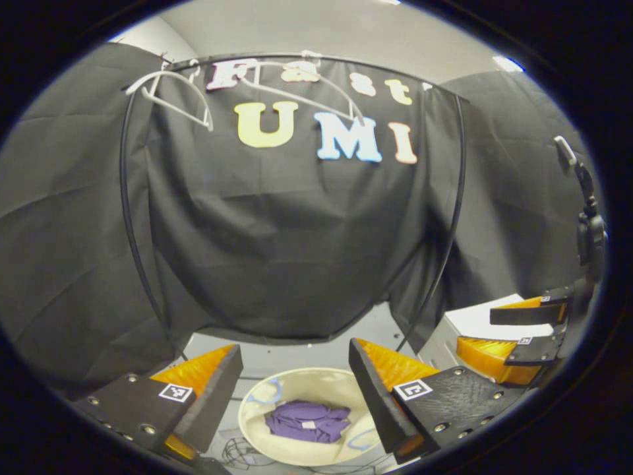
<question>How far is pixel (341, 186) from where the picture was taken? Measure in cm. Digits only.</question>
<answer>91.4</answer>
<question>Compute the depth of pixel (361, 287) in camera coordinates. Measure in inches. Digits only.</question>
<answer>42.4</answer>
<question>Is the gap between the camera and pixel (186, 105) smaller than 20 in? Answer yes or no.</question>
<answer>No.</answer>
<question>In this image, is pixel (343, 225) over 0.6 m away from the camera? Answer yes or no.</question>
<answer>Yes.</answer>
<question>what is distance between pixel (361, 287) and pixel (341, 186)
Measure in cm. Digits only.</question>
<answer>59.3</answer>
